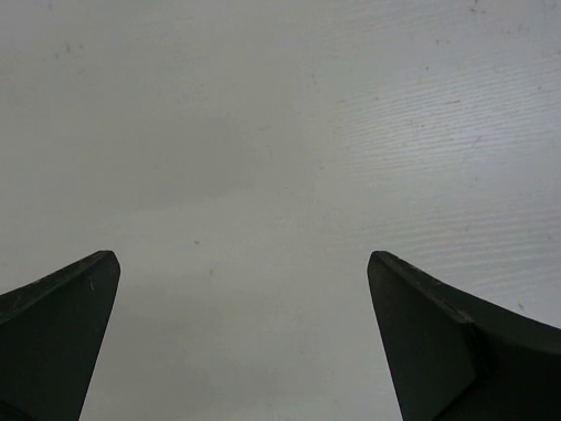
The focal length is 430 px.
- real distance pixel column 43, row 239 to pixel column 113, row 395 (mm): 130
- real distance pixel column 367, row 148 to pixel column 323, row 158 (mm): 32
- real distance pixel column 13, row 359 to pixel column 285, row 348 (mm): 243
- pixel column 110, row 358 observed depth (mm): 317
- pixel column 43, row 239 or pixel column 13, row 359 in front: pixel column 13, row 359
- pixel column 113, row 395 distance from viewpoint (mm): 317
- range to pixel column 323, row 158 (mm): 309
